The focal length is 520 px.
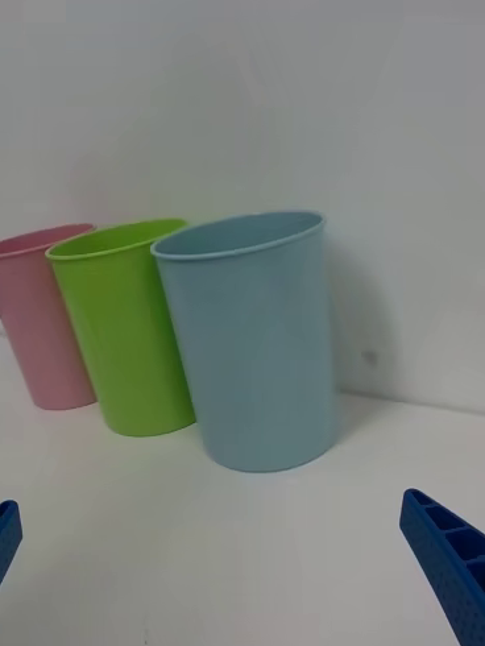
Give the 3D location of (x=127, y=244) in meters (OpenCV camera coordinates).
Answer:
(-0.148, -0.099, 0.664)

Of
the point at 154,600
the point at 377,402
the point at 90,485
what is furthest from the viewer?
the point at 377,402

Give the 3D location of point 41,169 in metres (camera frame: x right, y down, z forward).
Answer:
(-0.297, -0.226, 0.763)

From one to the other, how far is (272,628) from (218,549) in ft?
0.293

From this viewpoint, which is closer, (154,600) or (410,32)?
(154,600)

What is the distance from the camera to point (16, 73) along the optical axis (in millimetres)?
722

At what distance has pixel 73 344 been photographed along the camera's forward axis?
66.1 cm

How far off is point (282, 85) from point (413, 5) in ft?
0.425

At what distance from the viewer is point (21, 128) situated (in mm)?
759

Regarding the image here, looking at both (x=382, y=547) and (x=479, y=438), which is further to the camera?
(x=479, y=438)

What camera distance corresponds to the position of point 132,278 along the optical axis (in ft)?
1.736

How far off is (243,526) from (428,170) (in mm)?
356

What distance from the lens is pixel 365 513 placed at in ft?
1.409

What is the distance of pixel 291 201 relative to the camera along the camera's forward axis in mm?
565

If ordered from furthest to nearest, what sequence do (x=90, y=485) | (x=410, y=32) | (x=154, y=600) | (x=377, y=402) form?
(x=377, y=402) → (x=90, y=485) → (x=410, y=32) → (x=154, y=600)

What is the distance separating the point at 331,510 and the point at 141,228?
41.1cm

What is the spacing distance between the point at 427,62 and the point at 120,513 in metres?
0.480

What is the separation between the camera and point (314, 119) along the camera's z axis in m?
0.523

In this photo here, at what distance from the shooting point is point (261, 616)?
0.352 metres

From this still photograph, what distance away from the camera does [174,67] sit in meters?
0.582

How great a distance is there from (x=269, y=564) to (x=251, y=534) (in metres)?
0.038

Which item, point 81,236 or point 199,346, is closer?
point 199,346

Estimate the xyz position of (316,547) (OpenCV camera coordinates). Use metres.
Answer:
(0.059, 0.179, 0.404)
